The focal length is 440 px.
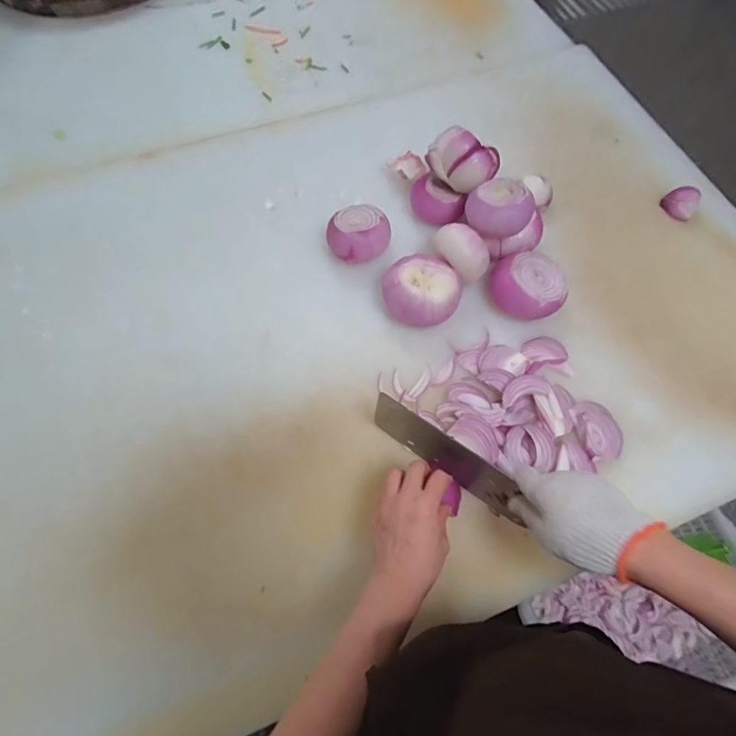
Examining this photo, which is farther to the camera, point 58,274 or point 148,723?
point 58,274

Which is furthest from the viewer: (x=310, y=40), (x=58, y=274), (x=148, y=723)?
(x=310, y=40)

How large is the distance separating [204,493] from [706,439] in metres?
0.611

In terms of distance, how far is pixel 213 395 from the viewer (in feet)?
1.809

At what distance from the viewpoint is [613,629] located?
2.717 feet

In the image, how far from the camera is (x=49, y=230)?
64.2 cm

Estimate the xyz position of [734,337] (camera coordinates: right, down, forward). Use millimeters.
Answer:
(494, -41, 589)

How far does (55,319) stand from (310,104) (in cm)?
52.7

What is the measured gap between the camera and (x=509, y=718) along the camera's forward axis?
21.1cm

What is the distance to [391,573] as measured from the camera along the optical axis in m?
0.379

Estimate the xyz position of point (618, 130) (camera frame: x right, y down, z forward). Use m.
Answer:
(0.418, -0.396, 0.728)

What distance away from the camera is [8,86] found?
0.733 m

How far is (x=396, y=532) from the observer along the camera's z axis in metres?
0.397

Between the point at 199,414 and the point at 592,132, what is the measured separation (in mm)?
762

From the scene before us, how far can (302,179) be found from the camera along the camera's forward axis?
682 mm

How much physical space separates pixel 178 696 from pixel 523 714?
362 mm

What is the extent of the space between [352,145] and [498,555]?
632 millimetres

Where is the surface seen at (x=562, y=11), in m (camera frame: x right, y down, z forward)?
(0.922, -1.691, 2.072)

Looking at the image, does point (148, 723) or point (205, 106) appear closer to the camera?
point (148, 723)

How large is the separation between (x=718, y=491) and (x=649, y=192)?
1.504 feet

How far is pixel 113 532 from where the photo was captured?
0.469 m

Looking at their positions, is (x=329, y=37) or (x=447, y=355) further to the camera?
(x=329, y=37)

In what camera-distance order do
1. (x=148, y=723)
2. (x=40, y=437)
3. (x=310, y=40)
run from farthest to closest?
(x=310, y=40), (x=40, y=437), (x=148, y=723)
